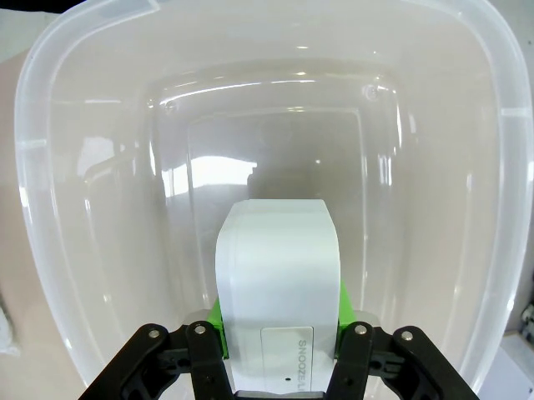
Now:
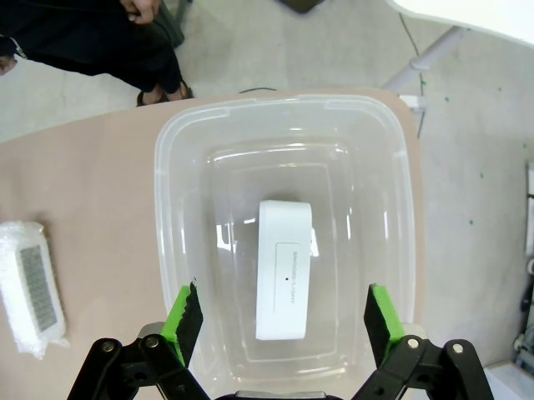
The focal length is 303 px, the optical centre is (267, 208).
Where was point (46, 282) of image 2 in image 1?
out of view
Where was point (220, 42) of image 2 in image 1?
out of view
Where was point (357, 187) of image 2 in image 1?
[408, 152]
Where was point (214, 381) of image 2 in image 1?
out of view
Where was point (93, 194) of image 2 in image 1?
[11, 167]
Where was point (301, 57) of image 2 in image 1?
out of view
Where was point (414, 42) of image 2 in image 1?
out of view
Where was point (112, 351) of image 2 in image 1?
on the gripper
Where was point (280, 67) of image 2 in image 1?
out of view
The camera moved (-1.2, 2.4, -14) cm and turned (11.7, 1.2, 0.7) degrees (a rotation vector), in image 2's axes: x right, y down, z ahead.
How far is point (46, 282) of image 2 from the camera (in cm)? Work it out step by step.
Match in image 1: out of view, so can't triangulate
Depth by eye ≈ 31.4 cm
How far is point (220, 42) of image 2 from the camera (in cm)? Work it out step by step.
Match in image 1: out of view, so can't triangulate
Depth by eye ≈ 122.1 cm
